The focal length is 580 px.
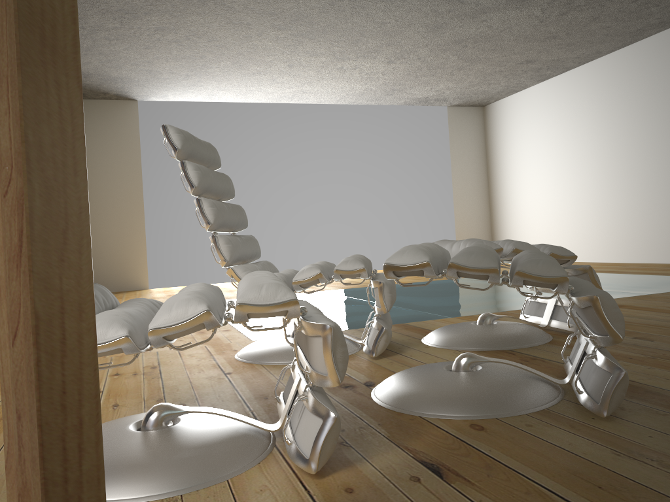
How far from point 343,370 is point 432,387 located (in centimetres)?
51

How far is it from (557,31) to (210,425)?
18.9 ft

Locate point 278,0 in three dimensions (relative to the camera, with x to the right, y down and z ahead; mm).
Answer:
(-461, -1897, 4725)

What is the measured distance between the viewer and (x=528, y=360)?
6.70 feet

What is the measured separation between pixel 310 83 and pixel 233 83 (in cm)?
95

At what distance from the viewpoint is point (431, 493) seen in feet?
3.40

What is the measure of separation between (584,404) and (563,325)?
1.13 m

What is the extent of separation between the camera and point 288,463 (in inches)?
48.3

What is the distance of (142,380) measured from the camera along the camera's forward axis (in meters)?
2.11

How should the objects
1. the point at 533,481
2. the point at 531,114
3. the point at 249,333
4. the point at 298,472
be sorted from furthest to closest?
the point at 531,114 → the point at 249,333 → the point at 298,472 → the point at 533,481

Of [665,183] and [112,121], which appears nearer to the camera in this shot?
[665,183]

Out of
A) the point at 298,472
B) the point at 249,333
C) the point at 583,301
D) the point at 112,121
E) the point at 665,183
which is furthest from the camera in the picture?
the point at 112,121

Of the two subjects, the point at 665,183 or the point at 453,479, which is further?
the point at 665,183

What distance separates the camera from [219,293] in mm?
1544

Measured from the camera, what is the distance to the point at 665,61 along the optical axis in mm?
6083

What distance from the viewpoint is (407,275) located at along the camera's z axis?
152 centimetres

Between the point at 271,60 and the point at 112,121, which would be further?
the point at 112,121

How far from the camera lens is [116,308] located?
4.47ft

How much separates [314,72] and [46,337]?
6.47m

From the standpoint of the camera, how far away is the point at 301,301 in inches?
64.4

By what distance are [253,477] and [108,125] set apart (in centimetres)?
704

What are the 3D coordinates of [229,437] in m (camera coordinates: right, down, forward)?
(-0.23, 0.45, 1.28)

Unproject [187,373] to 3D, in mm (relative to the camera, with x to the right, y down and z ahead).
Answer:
(-556, 528, 2185)
